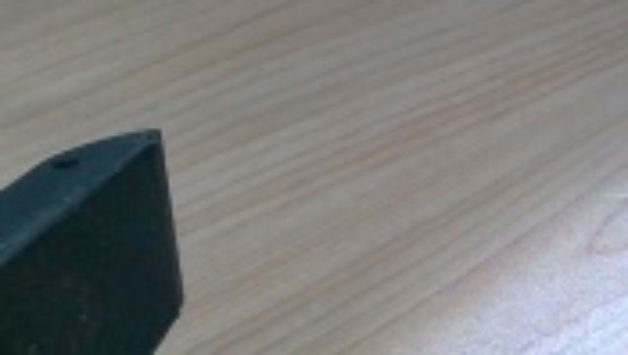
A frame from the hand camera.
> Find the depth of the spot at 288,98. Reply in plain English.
The spot at 288,98 sits 159 millimetres from the camera.
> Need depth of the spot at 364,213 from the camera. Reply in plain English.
The spot at 364,213 appears at a camera distance of 133 millimetres.
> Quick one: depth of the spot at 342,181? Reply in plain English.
The z-distance from the camera to the spot at 342,181 is 139 millimetres.
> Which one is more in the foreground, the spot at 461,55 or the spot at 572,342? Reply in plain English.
Depth-wise, of the spot at 461,55 and the spot at 572,342, the nearer is the spot at 572,342.
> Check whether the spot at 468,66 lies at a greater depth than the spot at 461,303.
yes
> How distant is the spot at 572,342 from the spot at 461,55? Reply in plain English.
The segment joining the spot at 461,55 and the spot at 572,342 has a length of 73 millimetres.
